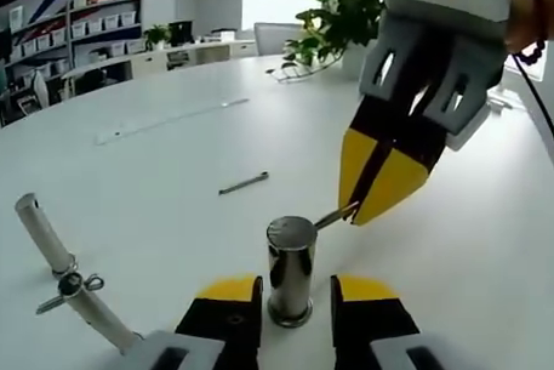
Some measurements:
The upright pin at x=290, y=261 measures 0.7 inches across.
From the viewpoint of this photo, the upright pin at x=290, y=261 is 3.7 inches away.
